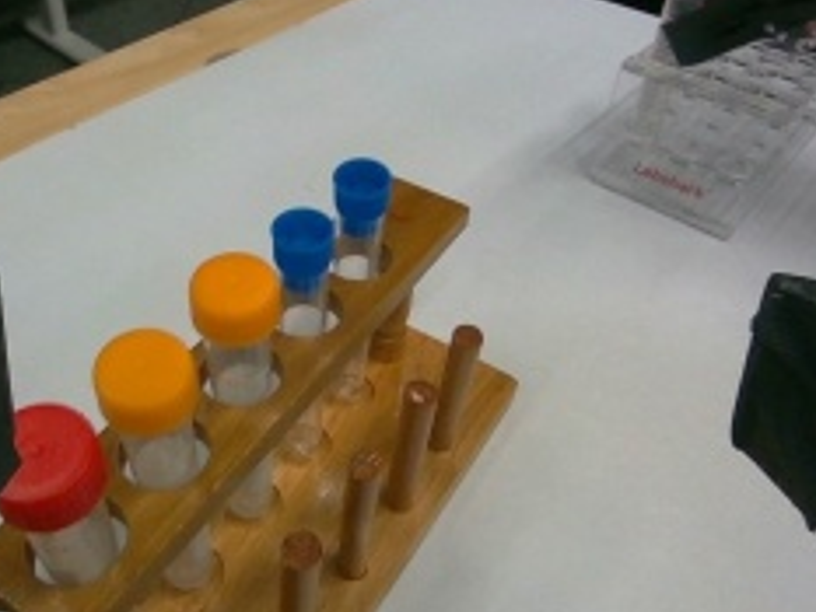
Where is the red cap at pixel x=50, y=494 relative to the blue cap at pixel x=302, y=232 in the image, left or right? left
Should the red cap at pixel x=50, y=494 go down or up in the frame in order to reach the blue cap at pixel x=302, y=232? up
